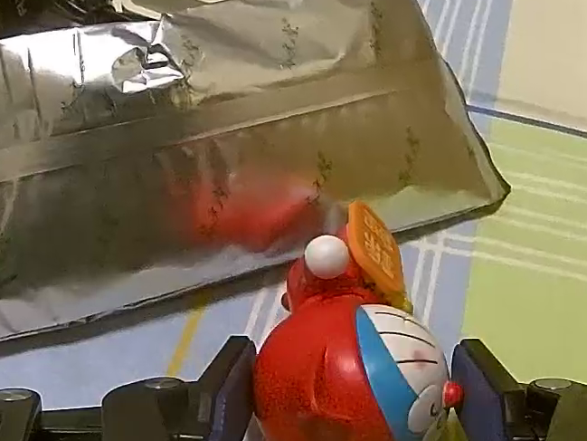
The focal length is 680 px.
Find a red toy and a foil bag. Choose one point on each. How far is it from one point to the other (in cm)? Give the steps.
Red toy: pixel (346, 408), depth ≈ 11.9 cm
Foil bag: pixel (194, 163), depth ≈ 17.7 cm
Difference across the image ≈ 6.3 cm
Depth difference = 17.7 - 11.9 = 5.8 cm
Straight-line distance = √(difference across the image² + depth difference²) = √(6.3² + 5.8²) = 8.6 cm
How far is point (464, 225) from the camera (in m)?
0.225
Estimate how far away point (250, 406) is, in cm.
12.8
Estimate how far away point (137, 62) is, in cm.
16.8
